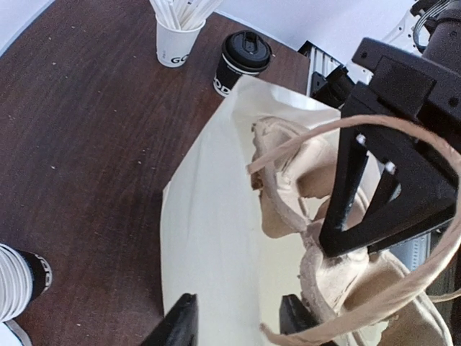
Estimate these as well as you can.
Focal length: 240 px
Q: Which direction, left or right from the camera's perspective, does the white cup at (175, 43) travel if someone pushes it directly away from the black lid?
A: left
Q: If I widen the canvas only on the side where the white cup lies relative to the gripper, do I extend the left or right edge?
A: left
